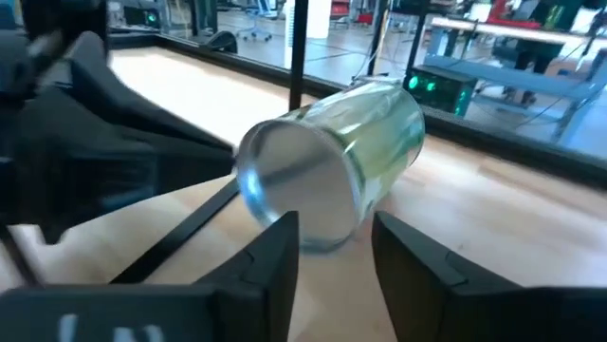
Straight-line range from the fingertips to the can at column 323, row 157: 5.1 cm.
